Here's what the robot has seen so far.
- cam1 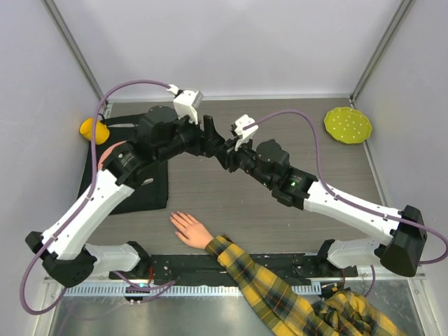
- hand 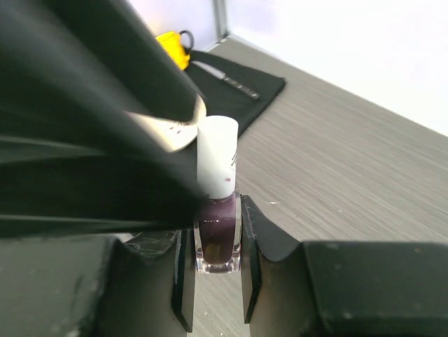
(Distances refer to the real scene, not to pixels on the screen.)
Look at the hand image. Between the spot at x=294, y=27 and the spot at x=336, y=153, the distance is 34 cm.
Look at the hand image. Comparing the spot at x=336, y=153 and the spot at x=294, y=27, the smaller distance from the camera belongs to the spot at x=336, y=153.
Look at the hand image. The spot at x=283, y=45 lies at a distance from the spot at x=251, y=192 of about 44 cm.
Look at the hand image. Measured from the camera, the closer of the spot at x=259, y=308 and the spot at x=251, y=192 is the spot at x=259, y=308.
